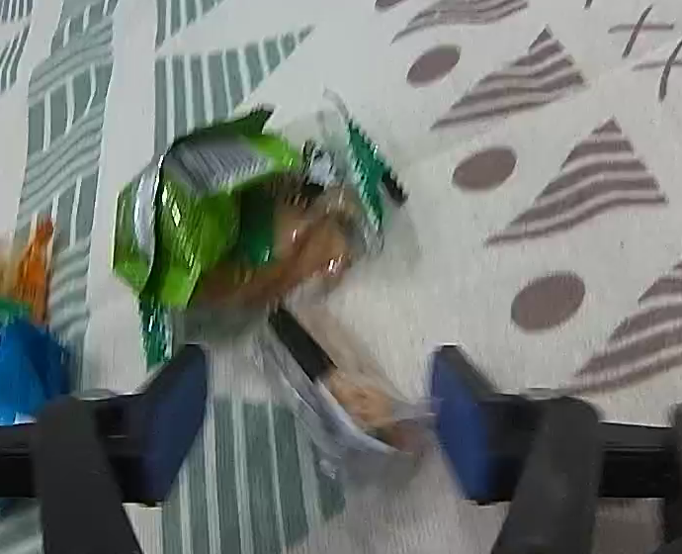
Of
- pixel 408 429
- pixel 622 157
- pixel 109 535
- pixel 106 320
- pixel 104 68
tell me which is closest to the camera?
pixel 109 535

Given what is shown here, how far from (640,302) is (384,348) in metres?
0.060

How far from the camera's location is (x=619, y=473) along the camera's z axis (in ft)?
0.286

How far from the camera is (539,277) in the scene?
6.51 inches

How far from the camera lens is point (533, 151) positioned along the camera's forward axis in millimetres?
186

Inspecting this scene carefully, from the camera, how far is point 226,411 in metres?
0.183

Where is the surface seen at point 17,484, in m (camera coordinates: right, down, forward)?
(-0.040, 0.027, 0.085)

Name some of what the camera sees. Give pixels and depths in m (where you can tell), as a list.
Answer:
- small clear-wrapped snack (340,403)
- blue pack (18,366): 0.189 m
- bright green pack (200,216): 0.170 m

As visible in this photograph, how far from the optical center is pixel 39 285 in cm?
24.5

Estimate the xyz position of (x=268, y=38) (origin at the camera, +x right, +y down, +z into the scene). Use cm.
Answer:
(-2.8, -9.1, 27.2)

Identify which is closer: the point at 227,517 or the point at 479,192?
the point at 227,517

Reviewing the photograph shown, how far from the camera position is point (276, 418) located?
6.94 inches

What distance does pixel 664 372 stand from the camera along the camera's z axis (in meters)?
0.138

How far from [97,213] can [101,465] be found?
7.68 inches

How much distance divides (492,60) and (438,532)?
13.7 centimetres

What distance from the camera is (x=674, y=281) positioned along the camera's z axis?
0.485 feet

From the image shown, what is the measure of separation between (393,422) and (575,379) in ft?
0.128

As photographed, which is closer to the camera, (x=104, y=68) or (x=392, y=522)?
(x=392, y=522)
